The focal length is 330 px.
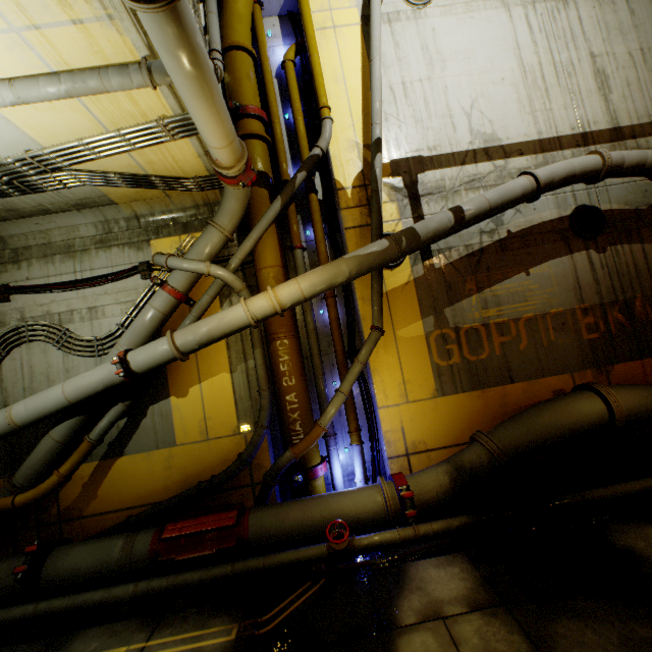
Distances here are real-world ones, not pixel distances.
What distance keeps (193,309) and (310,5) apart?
787cm

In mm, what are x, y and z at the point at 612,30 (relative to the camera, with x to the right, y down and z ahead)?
(7079, -7305, 8047)

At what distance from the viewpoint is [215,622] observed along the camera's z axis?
14.4 feet

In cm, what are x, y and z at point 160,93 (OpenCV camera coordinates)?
(-226, -317, 444)

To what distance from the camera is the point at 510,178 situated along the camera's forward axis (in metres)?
7.59

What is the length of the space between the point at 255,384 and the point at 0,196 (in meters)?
5.69

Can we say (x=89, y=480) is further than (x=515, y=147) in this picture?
No

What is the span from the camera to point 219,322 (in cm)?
587

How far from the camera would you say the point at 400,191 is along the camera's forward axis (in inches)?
295

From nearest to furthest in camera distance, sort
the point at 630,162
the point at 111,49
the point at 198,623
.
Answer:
the point at 111,49 → the point at 198,623 → the point at 630,162

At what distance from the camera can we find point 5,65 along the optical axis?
374 centimetres

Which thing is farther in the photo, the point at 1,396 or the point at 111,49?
the point at 1,396

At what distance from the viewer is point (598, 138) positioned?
775 centimetres

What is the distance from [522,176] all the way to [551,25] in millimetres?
5021

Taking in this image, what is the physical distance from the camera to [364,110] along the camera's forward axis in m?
7.66

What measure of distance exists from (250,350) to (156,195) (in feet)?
12.4

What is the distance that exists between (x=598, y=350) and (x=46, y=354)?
12.0m

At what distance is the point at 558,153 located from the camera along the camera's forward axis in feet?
25.2

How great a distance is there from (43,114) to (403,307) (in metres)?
6.71

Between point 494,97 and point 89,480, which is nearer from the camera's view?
point 89,480

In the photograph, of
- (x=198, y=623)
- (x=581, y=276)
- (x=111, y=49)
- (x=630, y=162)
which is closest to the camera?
(x=111, y=49)

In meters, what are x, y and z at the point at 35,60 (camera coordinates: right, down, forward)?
(-3.34, -3.05, 3.74)

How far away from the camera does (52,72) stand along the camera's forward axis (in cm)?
391
